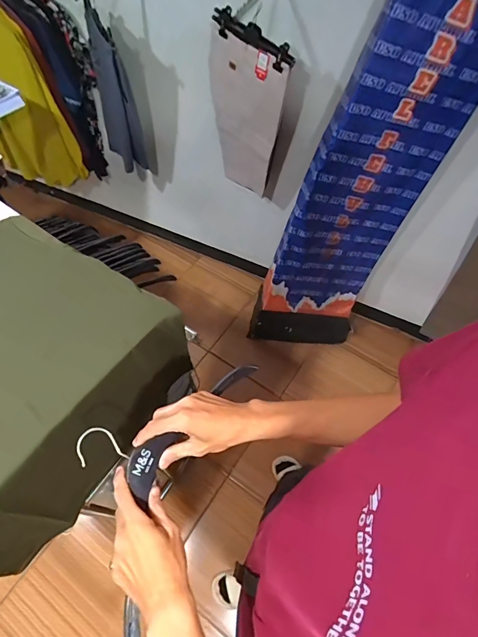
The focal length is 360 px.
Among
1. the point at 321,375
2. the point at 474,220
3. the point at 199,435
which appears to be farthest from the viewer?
the point at 321,375

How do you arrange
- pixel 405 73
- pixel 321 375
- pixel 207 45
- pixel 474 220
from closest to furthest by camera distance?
pixel 405 73 → pixel 207 45 → pixel 474 220 → pixel 321 375

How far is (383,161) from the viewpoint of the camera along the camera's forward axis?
111.9 centimetres

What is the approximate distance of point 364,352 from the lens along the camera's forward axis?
164.6 cm

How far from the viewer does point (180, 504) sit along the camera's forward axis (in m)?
1.322

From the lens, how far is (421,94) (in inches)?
36.71

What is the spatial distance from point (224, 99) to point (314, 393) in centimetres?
121.9

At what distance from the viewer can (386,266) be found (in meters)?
1.532

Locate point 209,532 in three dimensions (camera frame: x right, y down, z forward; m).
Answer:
(-0.107, 0.771, 1.310)

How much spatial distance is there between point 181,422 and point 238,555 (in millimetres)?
1093

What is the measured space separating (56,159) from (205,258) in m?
0.824

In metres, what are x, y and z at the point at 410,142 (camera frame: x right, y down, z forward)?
(0.501, -0.513, 1.060)

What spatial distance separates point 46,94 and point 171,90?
1.616ft

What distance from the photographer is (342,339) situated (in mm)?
1666

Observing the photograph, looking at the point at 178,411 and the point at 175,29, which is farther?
the point at 175,29

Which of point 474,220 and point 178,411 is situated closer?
point 178,411

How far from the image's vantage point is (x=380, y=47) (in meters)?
0.873

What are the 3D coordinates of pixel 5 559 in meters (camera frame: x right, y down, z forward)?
(-0.349, 0.359, 0.542)

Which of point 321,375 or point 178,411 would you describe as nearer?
point 178,411

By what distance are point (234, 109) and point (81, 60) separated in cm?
74.4

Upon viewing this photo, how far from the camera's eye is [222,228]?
5.964 feet

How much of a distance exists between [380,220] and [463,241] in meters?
0.413

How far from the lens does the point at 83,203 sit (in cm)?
216.0
